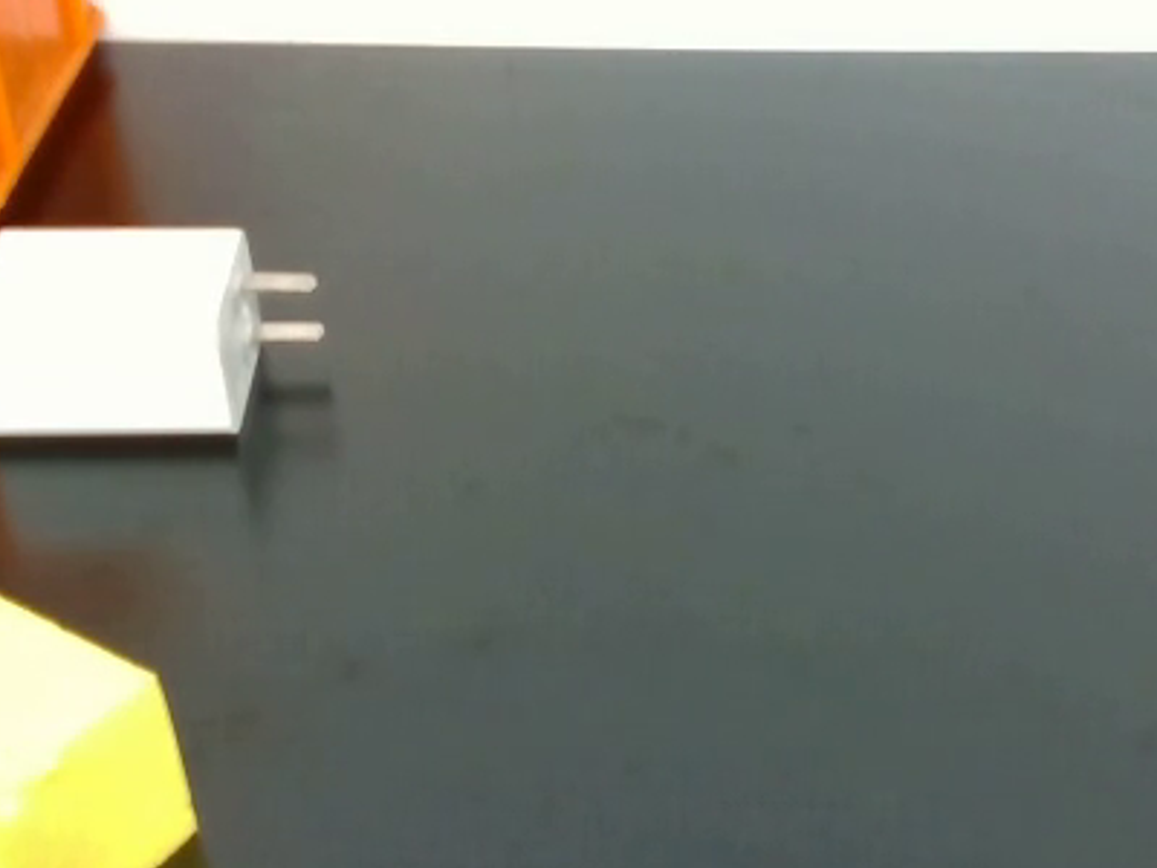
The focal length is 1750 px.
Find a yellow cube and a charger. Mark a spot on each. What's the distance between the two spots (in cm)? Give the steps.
Yellow cube: at (7, 753), depth ≈ 25.6 cm
Charger: at (91, 331), depth ≈ 35.9 cm
Gap in the image plane ≈ 8.4 cm
Depth gap = 35.9 - 25.6 = 10.3 cm
Total distance = √(gap in the image plane² + depth gap²) = √(8.4² + 10.3²) = 13.3 cm
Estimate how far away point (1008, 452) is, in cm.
38.4
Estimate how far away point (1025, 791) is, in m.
0.30
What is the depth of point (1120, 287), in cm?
44.0
